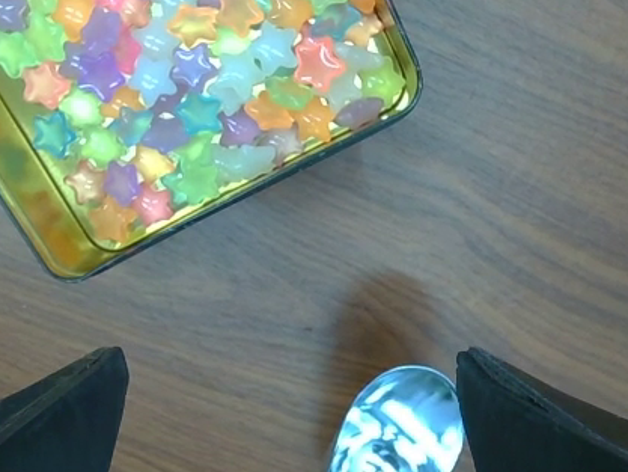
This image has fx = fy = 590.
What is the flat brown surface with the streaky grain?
A wood-grain tabletop
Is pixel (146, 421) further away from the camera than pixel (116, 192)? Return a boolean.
true
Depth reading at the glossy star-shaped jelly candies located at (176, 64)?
approx. 262 mm
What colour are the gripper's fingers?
Black or dark grey
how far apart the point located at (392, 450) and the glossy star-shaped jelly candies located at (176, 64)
approx. 193 mm
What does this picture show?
A yellowish container full of small, colourful star shapes sits on a wooden surface, with a shiny light-blue object near the dark gripper fingers.
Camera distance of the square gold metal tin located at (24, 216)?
approx. 241 mm
